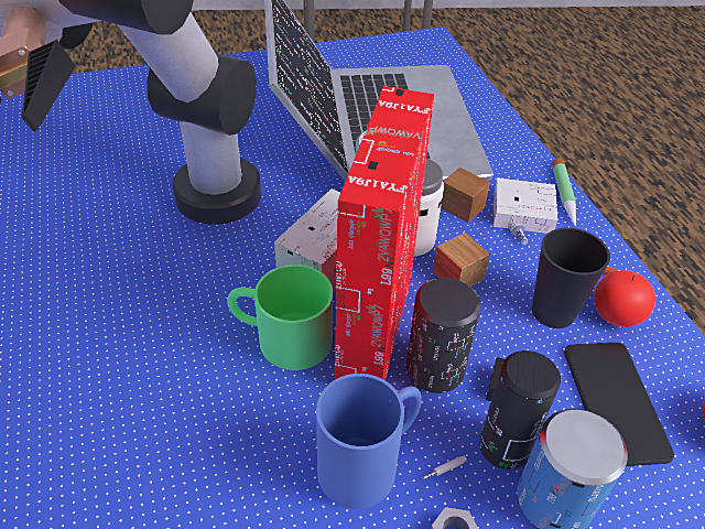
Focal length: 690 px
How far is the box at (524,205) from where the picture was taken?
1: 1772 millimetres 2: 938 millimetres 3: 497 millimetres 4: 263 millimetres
2
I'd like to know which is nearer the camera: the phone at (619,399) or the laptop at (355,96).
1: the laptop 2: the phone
2
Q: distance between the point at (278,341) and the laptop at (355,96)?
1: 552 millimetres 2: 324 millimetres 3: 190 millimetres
1
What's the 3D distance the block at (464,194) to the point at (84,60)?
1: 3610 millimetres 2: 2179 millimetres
2
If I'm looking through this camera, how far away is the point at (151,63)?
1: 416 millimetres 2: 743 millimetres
2
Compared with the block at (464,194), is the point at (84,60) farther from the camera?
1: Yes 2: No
1
